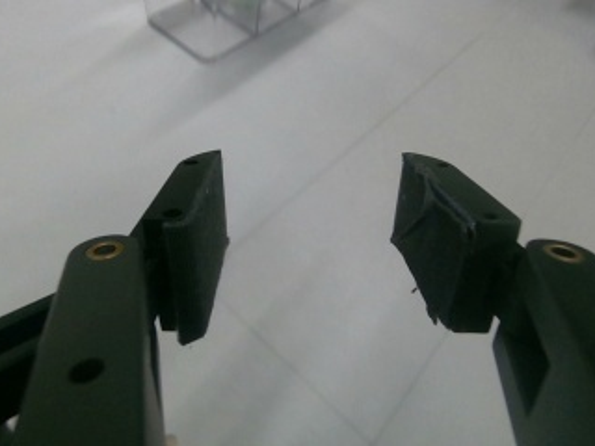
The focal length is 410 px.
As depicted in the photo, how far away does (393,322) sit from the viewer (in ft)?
0.560

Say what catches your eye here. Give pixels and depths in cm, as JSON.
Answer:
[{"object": "box", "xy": [222, 23], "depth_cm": 25.7}]

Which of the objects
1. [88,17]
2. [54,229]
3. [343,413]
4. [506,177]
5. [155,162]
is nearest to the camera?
[343,413]

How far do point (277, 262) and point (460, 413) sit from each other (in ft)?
0.304

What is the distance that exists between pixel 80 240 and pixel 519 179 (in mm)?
224

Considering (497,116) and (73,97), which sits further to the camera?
(497,116)

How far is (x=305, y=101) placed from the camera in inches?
9.19

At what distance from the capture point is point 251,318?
16.3 cm

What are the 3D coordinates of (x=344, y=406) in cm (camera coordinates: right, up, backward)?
(1.8, -6.8, -15.1)

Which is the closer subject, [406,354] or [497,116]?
[406,354]

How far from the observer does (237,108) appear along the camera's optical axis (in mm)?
224

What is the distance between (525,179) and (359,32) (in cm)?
14.3

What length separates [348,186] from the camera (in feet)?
0.674

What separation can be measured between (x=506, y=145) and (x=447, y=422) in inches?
6.32

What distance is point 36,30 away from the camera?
0.234 meters

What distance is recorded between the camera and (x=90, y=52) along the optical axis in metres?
0.231

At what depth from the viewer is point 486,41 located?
0.291 m

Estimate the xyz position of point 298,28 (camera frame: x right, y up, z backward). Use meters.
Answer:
(0.000, 0.129, -0.267)
